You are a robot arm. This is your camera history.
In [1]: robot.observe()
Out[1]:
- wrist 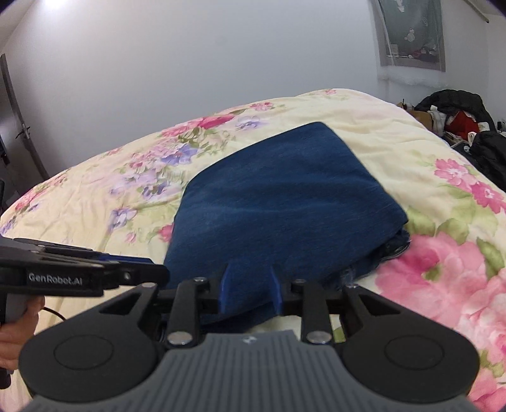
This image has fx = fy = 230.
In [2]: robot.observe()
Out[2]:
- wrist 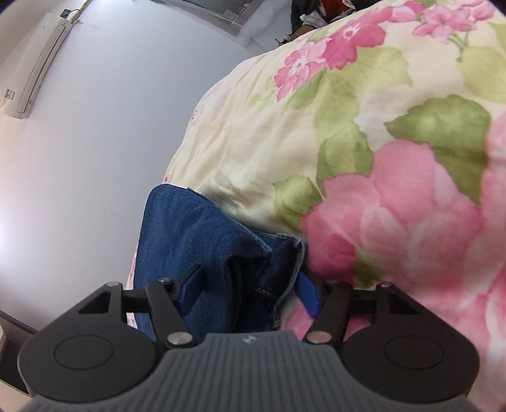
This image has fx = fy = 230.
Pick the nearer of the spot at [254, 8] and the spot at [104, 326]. The spot at [104, 326] is in front.
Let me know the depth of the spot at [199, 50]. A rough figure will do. That's 1.43 m.
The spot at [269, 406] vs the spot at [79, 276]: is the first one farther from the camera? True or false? False
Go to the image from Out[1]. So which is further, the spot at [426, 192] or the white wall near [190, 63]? That would be the white wall near [190, 63].
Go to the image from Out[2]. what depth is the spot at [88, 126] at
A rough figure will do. It's about 1.36 m away.
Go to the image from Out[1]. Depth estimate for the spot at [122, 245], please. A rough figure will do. It's 0.33 m away.
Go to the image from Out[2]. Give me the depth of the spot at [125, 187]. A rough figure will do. Somewhere near 1.60 m.
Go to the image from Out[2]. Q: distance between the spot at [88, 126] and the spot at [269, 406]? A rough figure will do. approx 1.91 m
